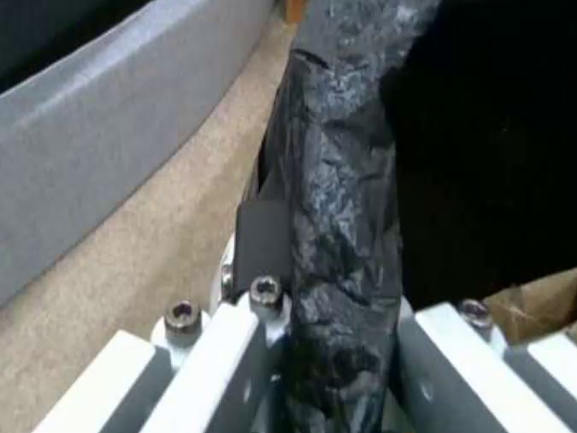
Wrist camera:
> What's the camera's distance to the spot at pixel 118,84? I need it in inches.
Around 20.8 in.
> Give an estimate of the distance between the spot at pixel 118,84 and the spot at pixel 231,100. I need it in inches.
Around 10.7 in.
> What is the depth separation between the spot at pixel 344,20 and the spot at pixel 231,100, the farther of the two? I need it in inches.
Around 26.3 in.
